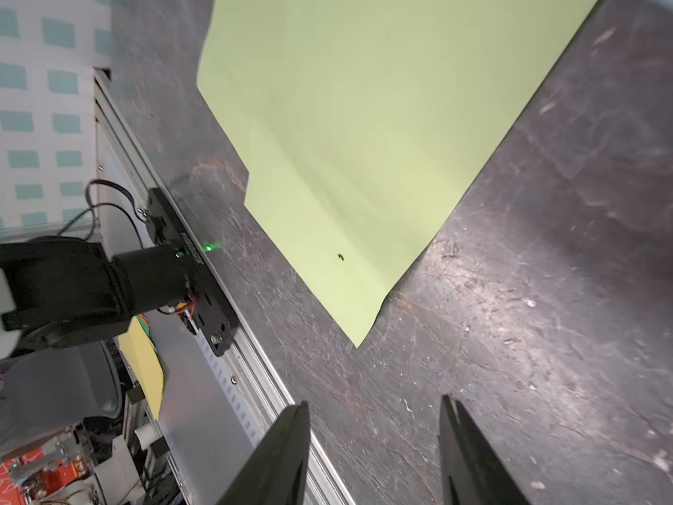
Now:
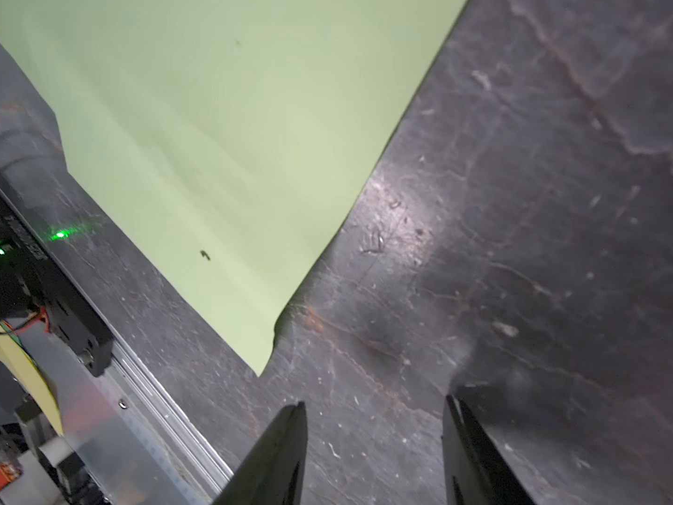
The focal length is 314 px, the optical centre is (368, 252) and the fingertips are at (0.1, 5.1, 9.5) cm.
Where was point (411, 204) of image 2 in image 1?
[474, 228]
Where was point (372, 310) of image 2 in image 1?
[446, 294]
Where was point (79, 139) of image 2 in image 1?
[264, 186]
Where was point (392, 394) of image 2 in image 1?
[455, 354]
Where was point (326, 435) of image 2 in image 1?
[403, 392]
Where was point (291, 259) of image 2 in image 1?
[398, 260]
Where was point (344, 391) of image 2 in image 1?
[421, 355]
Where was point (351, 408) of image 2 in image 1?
[425, 367]
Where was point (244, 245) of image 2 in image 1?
[368, 252]
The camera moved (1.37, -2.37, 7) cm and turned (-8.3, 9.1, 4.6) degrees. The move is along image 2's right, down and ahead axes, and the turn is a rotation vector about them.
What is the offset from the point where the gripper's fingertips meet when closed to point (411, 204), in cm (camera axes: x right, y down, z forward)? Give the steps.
Same point in image 1: (474, 228)
Lens distortion: small
Without the rotation = (474, 228) rotated by (8.3, -9.1, -4.6) degrees = (419, 177)
Parallax in y = 177 - 204 = -27 px
Pixels from centre = 177 - 252 = -75 px
Depth = (focal length * move down - pixels from centre * move ahead) / parallax = (314 * (-2.37) - (-75) * 7) / (-27) = (-744.18 - (-525)) / (-27) = -219.18 / (-27) = 8.1 cm
Right of the camera = (x - centre x) * depth / focal length = (411 - 368) * 8.1 / 314 = 1.1 cm
Down from the camera = (y - centre y) * depth / focal length = (204 - 252) * 8.1 / 314 = -1.2 cm
From the fingertips = (right, down, depth) - fingertips = (1.1, -1.2, 8.1) - (0.1, 5.1, 9.5) = (1.0, -6.3, -1.4) cm
Between the fingers? no
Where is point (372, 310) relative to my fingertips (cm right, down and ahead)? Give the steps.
Same point in image 1: (446, 294)
Lens distortion: small
Without the rotation = (446, 294) rotated by (8.3, -9.1, -4.6) degrees = (395, 244)
Parallax in y = 244 - 310 = -66 px
Pixels from centre = 244 - 252 = -8 px
Depth = (focal length * move down - pixels from centre * move ahead) / parallax = (314 * (-2.37) - (-8) * 7) / (-66) = (-744.18 - (-56)) / (-66) = -688.18 / (-66) = 10.4 cm
Right of the camera = (x - centre x) * depth / focal length = (372 - 368) * 10.4 / 314 = 0.1 cm
Down from the camera = (y - centre y) * depth / focal length = (310 - 252) * 10.4 / 314 = 1.9 cm
From the fingertips = (right, down, depth) - fingertips = (0.1, 1.9, 10.4) - (0.1, 5.1, 9.5) = (0.0, -3.2, 0.9) cm
Between the fingers? no
